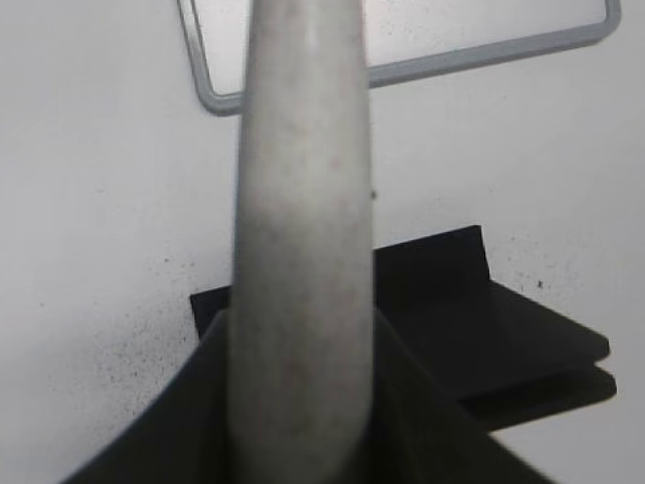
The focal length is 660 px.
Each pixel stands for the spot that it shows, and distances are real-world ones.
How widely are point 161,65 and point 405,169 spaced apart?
0.135 m

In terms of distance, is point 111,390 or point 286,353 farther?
point 111,390

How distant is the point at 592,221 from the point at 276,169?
1.061ft

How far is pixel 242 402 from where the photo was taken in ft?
0.267

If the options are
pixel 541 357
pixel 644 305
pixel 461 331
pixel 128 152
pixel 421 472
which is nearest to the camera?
pixel 421 472

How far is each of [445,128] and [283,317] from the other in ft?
0.941

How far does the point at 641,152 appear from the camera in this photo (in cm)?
35.9

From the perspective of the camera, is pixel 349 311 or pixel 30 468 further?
pixel 30 468

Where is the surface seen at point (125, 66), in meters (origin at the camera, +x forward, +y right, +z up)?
(0.322, -0.098, 0.087)

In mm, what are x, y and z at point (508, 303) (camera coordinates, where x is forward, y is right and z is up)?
(313, 87, -29)

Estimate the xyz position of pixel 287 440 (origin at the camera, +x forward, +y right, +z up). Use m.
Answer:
(0.079, -0.004, -0.024)

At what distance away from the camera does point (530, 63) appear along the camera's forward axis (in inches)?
13.67

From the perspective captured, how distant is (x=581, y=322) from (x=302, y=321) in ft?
1.075

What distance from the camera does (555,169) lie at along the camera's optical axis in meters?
0.356

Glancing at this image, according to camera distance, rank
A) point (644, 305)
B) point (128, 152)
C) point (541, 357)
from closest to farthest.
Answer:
point (541, 357), point (128, 152), point (644, 305)

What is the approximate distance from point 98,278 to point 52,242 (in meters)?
0.029

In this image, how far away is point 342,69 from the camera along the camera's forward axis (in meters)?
0.078

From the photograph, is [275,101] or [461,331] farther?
[461,331]

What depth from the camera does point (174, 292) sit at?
34.0 cm

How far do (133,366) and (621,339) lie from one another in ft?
0.871

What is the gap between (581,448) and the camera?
378mm

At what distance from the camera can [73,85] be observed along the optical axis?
321 millimetres

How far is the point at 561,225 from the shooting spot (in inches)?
14.19
